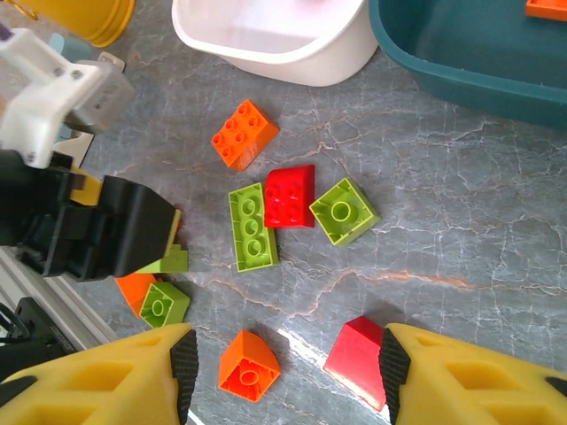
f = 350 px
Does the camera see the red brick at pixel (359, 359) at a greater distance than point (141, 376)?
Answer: Yes
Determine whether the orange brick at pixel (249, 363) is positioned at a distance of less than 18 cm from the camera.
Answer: No
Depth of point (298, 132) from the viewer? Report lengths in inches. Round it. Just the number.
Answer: 11
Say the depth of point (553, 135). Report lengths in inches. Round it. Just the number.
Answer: 7
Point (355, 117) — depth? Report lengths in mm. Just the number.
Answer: 248
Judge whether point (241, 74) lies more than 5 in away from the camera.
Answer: Yes
